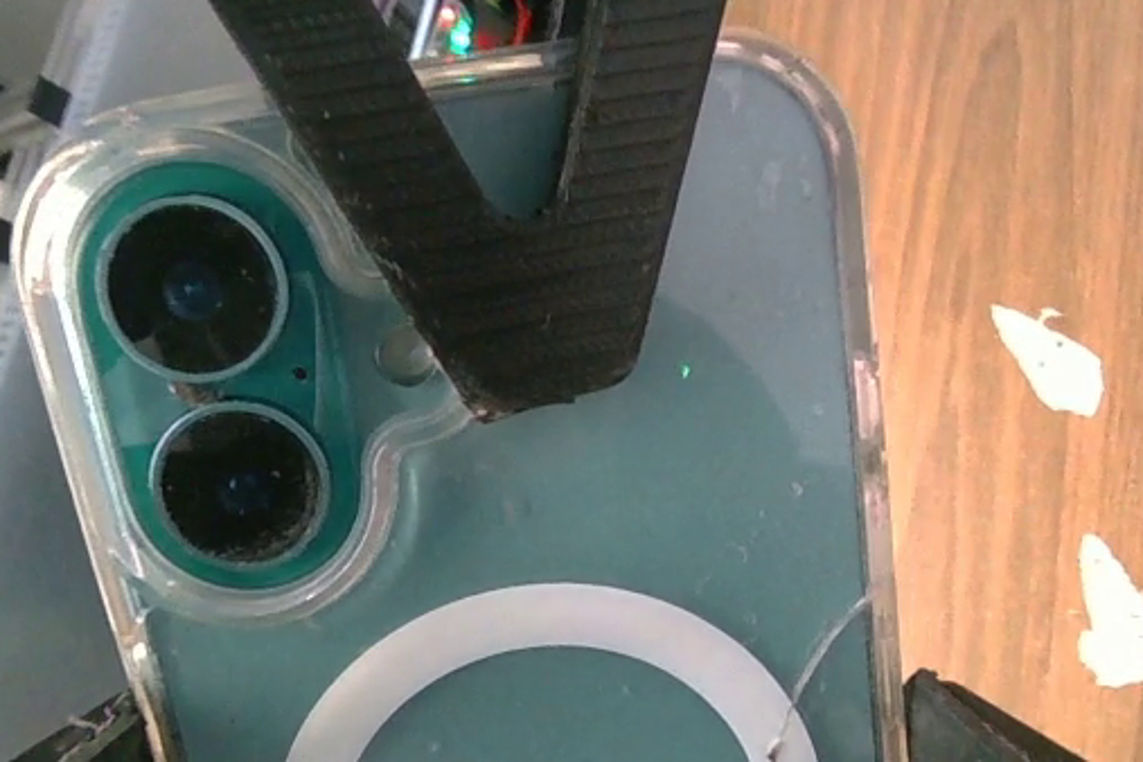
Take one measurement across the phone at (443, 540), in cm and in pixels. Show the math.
Real span ≈ 7.4 cm
Edges: (99, 575), (884, 497)
Span in the image = √((884 − 99)² + (575 − 497)²) = 789 px
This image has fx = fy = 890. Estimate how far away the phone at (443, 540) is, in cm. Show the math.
Depth = focal length × real span ÷ span in the image = 890 × 7.4 ÷ 789 = 8.3 cm
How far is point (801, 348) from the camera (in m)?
0.081
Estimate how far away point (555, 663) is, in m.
0.085
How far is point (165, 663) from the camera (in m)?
0.082
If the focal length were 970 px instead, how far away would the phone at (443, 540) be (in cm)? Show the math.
Depth = focal length × real span ÷ span in the image = 970 × 7.4 ÷ 789 = 9.1 cm
